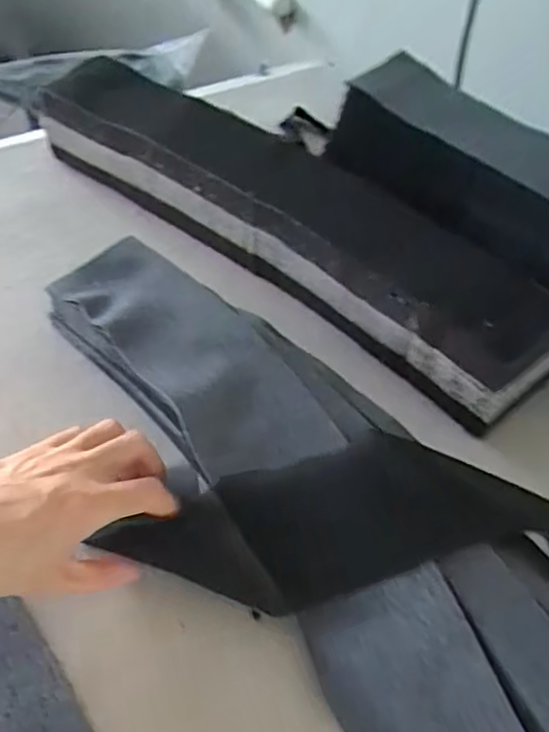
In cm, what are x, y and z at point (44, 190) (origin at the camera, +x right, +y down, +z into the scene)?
(-22.9, -17.4, 61.4)

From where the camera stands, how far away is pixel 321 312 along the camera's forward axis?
0.53 m

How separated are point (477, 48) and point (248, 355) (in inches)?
20.68

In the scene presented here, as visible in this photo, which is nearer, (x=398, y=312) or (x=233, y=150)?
(x=398, y=312)

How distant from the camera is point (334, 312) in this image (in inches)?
20.19

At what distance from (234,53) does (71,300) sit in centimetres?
74.4

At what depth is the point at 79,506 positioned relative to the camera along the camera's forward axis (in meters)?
0.32

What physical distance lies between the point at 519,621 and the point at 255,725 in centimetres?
15.1

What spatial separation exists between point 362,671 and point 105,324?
0.27m

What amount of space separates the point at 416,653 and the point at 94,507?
0.19 m

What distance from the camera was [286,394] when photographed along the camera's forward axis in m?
0.40

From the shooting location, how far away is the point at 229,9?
1.03m

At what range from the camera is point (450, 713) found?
12.37 inches

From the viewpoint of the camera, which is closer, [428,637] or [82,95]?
[428,637]

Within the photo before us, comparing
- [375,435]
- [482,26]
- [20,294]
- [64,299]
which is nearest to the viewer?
[375,435]

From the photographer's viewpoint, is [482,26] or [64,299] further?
[482,26]

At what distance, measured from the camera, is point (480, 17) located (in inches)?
27.38

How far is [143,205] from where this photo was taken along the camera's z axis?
23.58 inches

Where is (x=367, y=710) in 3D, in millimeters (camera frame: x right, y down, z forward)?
(49, 182, 324)

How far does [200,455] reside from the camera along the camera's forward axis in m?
0.38

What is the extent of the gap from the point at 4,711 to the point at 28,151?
53.6 cm

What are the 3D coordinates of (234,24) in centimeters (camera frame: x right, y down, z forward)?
(-6.7, -55.3, 102.6)

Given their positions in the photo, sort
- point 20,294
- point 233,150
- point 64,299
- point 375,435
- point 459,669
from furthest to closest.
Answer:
point 233,150 > point 20,294 > point 64,299 > point 375,435 > point 459,669
